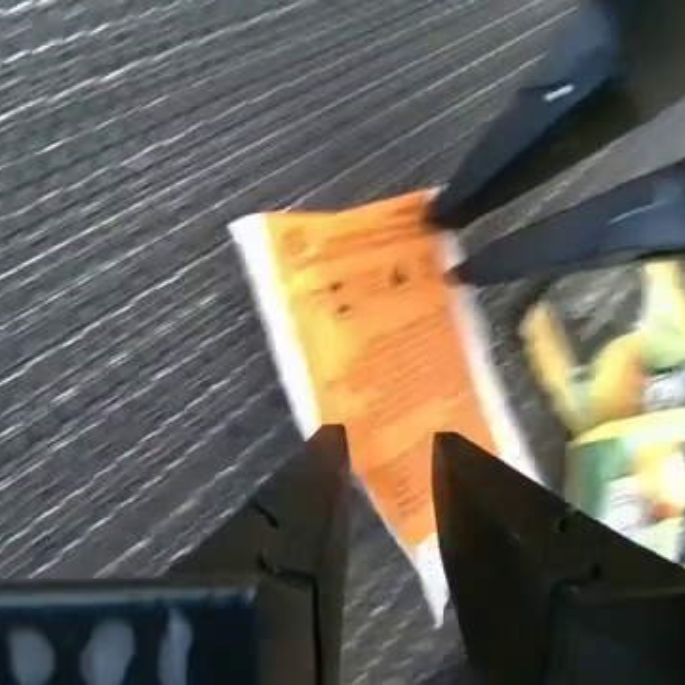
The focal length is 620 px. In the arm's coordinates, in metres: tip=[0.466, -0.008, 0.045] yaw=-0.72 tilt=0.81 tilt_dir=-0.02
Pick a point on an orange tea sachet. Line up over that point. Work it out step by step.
Orange tea sachet: at (366, 335)
Going straight down, the gripper lands at: (319, 452)
Gap right in the picture ≈ 0.009 m
Gap up in the picture ≈ 0.025 m
Picture right, in the arm's axes = (cos(yaw), sin(yaw)) = (cos(-0.72), sin(-0.72)) = (0.752, -0.659)
Picture up, in the arm's axes = (-sin(yaw), cos(yaw)) = (0.659, 0.752)
Move = gap right × picture right + gap up × picture up = 0.009 × (0.752, -0.659) + 0.025 × (0.659, 0.752) = (0.023, 0.013) m
Target = tip + move = (0.466, -0.008) + (0.023, 0.013) = (0.489, 0.005) m
Length of the move = √(0.023² + 0.013²) = 0.026 m
Lined up to begin with (within 0.02 m)? 0.026 ≥ 0.02, so no
